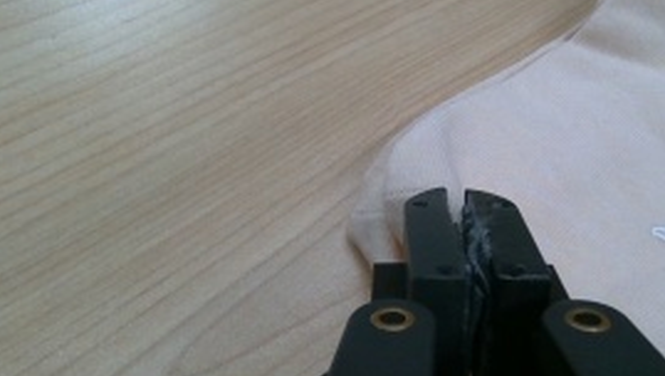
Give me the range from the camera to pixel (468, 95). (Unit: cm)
15.0 cm

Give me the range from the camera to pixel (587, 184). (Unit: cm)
13.5 cm

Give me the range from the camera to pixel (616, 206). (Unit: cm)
13.1 cm

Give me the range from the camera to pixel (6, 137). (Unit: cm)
14.2 cm

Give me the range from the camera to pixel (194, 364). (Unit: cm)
11.4 cm

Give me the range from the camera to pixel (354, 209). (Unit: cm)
13.0 cm

